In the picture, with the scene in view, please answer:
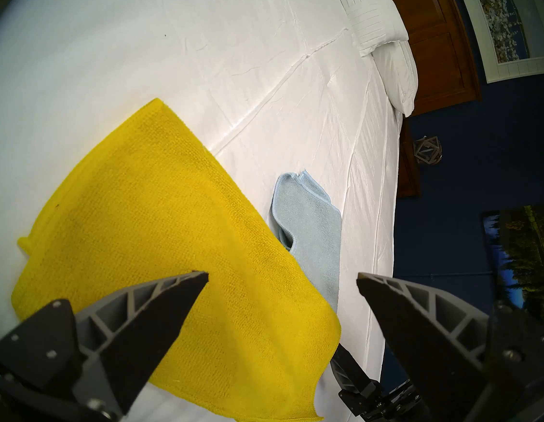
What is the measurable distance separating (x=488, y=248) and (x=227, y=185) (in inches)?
66.63

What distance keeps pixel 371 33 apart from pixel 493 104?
1320 mm

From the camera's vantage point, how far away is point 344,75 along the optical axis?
63.4cm

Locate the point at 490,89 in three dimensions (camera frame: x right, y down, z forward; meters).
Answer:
(1.574, -0.891, 1.329)

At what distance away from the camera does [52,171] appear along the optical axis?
0.103 metres

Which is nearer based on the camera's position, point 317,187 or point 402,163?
point 317,187

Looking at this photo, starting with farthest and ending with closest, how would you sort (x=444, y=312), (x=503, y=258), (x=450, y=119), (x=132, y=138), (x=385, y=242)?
(x=450, y=119) > (x=503, y=258) > (x=385, y=242) > (x=132, y=138) > (x=444, y=312)

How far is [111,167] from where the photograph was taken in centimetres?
11.7

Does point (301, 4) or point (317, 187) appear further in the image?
point (301, 4)

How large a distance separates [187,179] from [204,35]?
0.521ft

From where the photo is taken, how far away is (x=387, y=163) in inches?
34.85

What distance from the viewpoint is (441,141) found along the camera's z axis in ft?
5.559

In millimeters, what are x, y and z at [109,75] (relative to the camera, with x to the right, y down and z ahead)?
(-101, -83, 128)

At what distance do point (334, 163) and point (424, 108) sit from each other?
1.761m

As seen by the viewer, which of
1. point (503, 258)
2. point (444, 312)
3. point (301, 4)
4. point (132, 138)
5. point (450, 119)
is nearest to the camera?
point (444, 312)

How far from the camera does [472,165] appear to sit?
156.1 centimetres

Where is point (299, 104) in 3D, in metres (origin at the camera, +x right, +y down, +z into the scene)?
(0.043, -0.173, 0.370)

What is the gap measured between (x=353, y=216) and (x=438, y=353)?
1.476 feet

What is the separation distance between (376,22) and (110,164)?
1134 millimetres

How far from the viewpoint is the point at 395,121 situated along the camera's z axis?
3.977 ft

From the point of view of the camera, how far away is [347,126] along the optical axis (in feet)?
1.835

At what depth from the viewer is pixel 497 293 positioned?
39.67 inches

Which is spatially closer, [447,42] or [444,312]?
[444,312]
